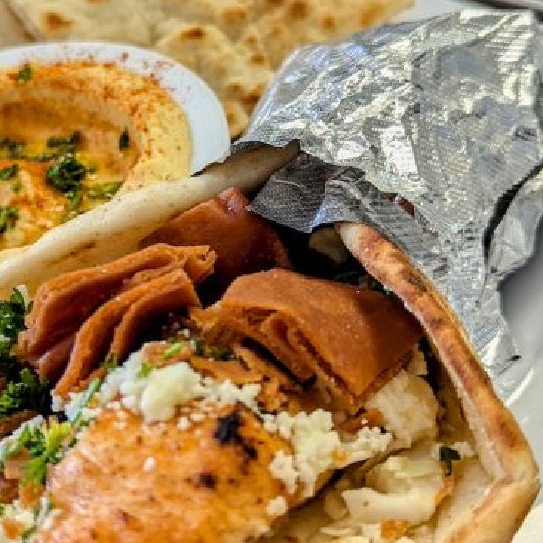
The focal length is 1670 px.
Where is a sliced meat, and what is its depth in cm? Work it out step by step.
Location: (318, 331)
Edge pixels: (196, 312), (407, 358)
Apparent size = √((407 − 196)² + (358 − 312)²) = 216 px
Physical size ≈ 4.7 cm
Depth = focal length × physical size / apparent size = 1670 × 4.7 / 216 = 36.3 cm
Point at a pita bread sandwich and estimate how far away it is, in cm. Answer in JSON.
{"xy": [215, 426], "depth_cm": 34.0}
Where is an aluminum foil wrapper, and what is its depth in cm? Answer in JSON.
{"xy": [433, 149], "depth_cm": 40.8}
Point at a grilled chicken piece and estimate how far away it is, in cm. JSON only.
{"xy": [168, 482], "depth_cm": 33.2}
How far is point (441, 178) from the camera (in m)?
0.40
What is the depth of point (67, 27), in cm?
52.3
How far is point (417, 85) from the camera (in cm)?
42.0
